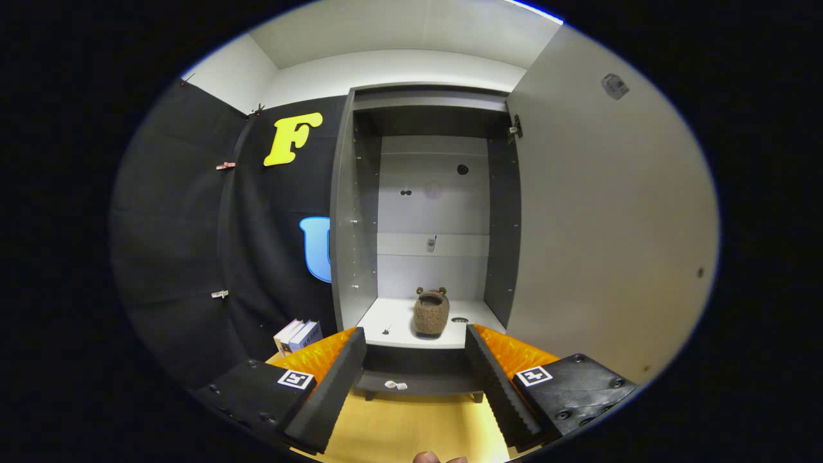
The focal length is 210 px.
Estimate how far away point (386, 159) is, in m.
0.614
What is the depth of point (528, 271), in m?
0.329
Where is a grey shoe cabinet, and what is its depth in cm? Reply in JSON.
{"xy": [347, 212], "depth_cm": 38.9}
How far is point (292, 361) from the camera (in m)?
0.083
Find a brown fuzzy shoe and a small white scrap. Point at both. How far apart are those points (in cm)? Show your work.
Brown fuzzy shoe: at (431, 311), depth ≈ 37.8 cm
Small white scrap: at (393, 384), depth ≈ 40.7 cm
Gap in the image plane ≈ 27.6 cm
Depth gap = 40.7 - 37.8 = 2.9 cm
Distance = √(gap in the image plane² + depth gap²) = √(27.6² + 2.9²) = 27.8 cm
